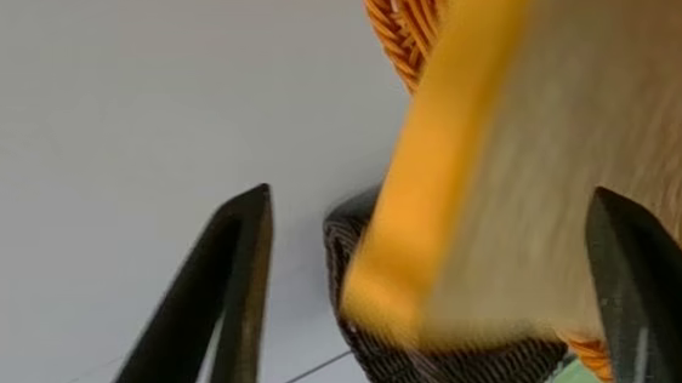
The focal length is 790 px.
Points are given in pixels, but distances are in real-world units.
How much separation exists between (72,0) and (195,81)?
80 mm

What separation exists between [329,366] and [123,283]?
0.54 meters

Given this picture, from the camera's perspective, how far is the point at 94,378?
2.083 ft

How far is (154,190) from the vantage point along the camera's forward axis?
42.7cm

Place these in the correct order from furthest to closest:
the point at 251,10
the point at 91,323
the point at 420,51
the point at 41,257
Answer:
the point at 91,323
the point at 41,257
the point at 251,10
the point at 420,51

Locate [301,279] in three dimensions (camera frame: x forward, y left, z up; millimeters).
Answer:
(666, 33, -75)

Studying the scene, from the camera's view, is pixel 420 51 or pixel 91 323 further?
pixel 91 323

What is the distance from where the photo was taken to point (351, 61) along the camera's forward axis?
1.320 ft

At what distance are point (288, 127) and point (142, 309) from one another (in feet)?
0.67

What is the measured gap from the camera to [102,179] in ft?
1.29

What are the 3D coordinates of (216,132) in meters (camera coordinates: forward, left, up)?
(0.405, 0.063, 0.029)

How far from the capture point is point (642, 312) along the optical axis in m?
0.10

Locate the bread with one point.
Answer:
(606, 103)

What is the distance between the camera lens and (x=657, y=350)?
97 millimetres

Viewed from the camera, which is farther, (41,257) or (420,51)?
(41,257)

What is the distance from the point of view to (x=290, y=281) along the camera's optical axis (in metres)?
0.66

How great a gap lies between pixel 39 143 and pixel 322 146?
17.0cm

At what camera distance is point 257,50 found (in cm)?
36.1
